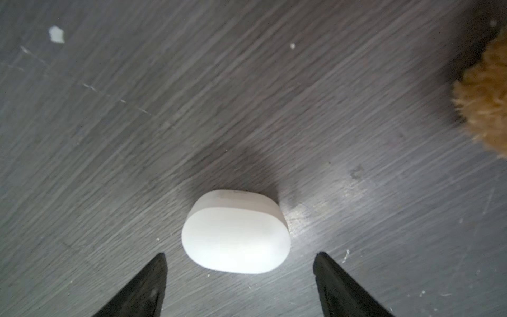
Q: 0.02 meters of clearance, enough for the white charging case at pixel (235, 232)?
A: nope
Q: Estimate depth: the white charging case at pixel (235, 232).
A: 0.096 meters or so.
